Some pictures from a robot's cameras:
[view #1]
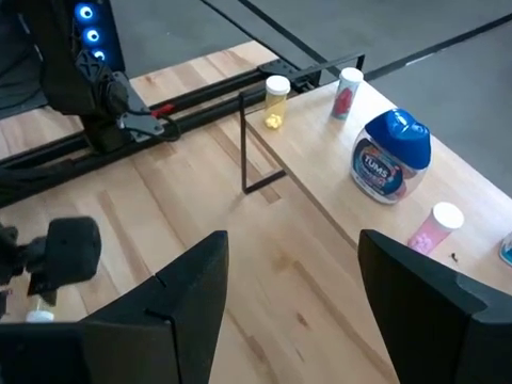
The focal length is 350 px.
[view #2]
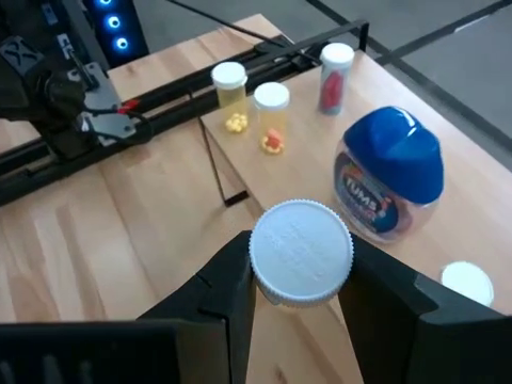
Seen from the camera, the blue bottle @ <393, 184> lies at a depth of 20.1 centimetres.
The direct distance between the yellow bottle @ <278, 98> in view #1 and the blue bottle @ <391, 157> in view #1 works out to 14.4 centimetres.
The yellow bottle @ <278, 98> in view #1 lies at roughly 39.3 centimetres from the camera.
